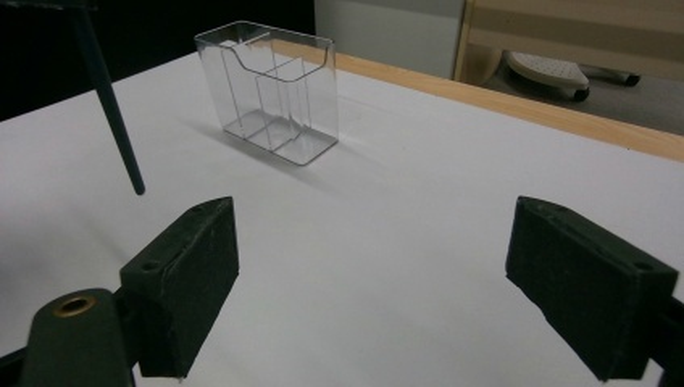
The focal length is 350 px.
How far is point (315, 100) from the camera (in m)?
0.308
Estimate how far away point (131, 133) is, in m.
0.395
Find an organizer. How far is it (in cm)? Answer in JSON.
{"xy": [270, 65], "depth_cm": 34.7}
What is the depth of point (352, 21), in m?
1.563
